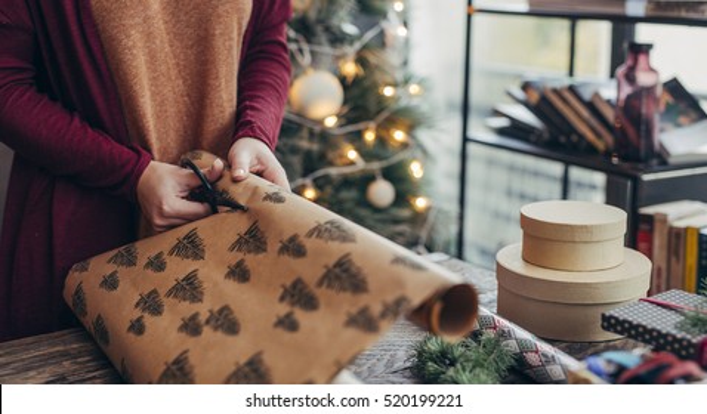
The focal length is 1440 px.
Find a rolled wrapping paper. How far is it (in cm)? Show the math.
Position in the image: (259, 294)
Endpoints: (67, 300), (472, 286)
Size in pixels = sqrt((472 - 67)^2 + (300 - 286)^2) = 405 px
Real size: about 55.1 cm
Depth = focal length * real size / size in pixels = 1440 * 55.1 / 405 = 195.9 cm
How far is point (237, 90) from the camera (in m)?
2.567
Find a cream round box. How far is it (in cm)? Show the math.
Position in the image: (567, 294)
Endpoints: (499, 296), (645, 293)
Size in pixels = sqrt((645 - 499)^2 + (296 - 293)^2) = 146 px
Real size: about 22.6 cm
Depth = focal length * real size / size in pixels = 1440 * 22.6 / 146 = 222.9 cm
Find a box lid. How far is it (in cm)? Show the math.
Position in the image: (574, 281)
Endpoints: (496, 275), (648, 283)
Size in pixels = sqrt((648 - 496)^2 + (283 - 275)^2) = 152 px
Real size: about 23.5 cm
Depth = focal length * real size / size in pixels = 1440 * 23.5 / 152 = 222.6 cm
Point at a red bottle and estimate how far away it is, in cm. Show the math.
Position in the image: (638, 107)
Endpoints: (636, 160), (638, 43)
Size in pixels = sqrt((638 - 636)^2 + (160 - 43)^2) = 117 px
Real size: about 26.4 cm
Depth = focal length * real size / size in pixels = 1440 * 26.4 / 117 = 324.9 cm
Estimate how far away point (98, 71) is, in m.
2.399
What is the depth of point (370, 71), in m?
4.287
